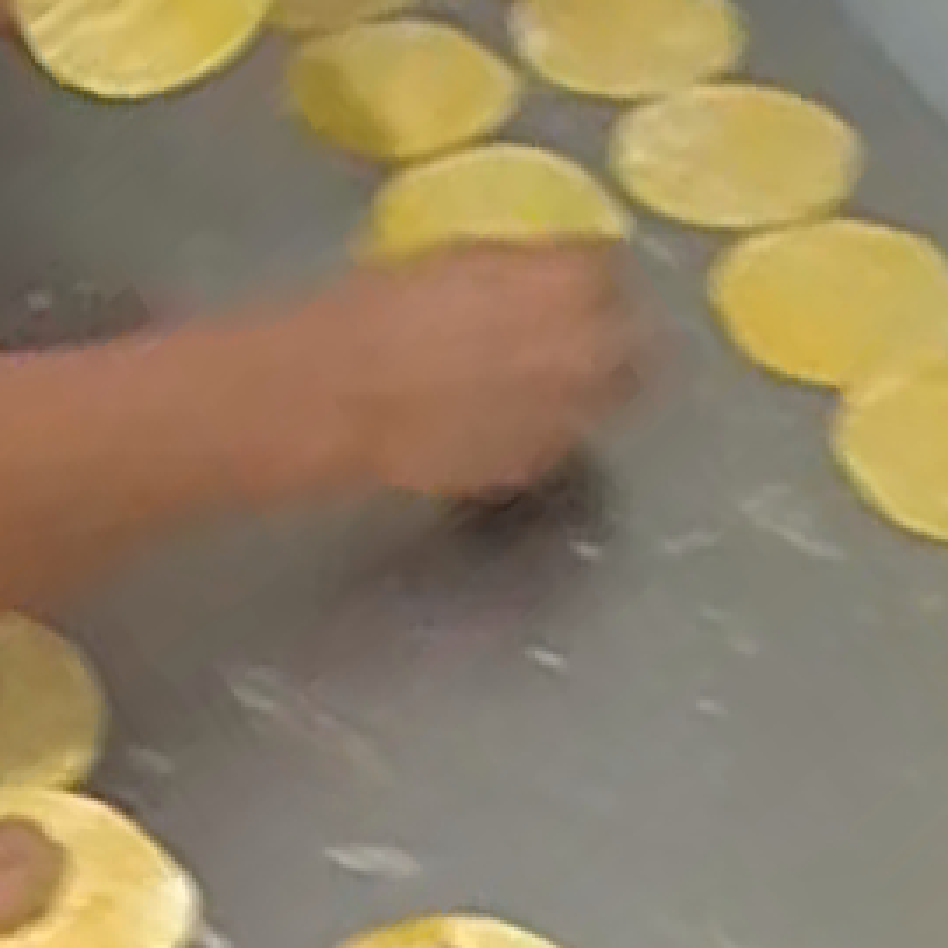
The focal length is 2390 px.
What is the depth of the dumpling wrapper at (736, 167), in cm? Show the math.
Opposite edges: (609, 157), (863, 157)
Physical size ≈ 9.3 cm
Apparent size = 863 − 609 = 254 px
Distance = focal length × physical size ÷ apparent size = 2390 × 9.3 ÷ 254 = 87.5 cm
